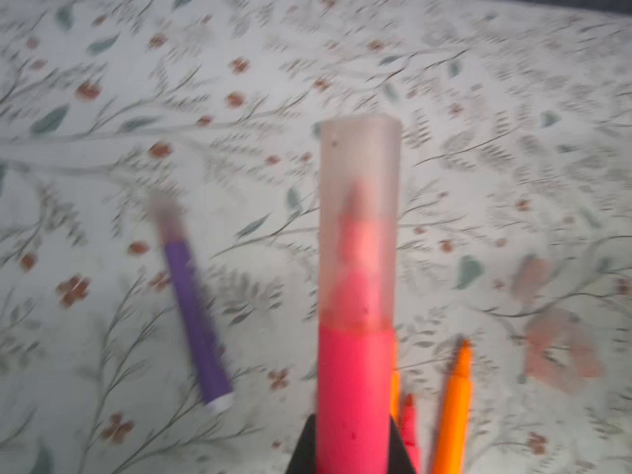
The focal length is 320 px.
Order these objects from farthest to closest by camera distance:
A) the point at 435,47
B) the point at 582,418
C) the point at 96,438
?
the point at 435,47 → the point at 582,418 → the point at 96,438

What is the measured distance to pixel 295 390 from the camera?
18.9cm

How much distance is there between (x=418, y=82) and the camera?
0.325 metres

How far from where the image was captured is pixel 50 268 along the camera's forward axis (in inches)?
8.01

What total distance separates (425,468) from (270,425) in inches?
3.64

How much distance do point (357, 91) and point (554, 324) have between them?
250mm

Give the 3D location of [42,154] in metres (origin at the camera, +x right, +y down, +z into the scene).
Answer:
(-0.180, -0.051, 0.236)

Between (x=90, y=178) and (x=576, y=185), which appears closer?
(x=90, y=178)

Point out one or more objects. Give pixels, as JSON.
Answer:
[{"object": "translucent pale cap", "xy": [358, 219]}]

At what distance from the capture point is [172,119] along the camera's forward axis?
0.860 ft

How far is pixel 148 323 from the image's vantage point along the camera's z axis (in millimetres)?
196

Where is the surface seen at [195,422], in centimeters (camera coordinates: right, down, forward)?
(-6.3, 9.3, 17.7)

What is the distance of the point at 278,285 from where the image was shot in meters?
0.216

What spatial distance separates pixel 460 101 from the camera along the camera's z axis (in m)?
0.322

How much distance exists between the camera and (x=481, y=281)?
0.772 feet

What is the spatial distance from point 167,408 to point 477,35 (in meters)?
0.463

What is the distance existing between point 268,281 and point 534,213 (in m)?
0.238

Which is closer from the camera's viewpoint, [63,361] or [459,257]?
[63,361]
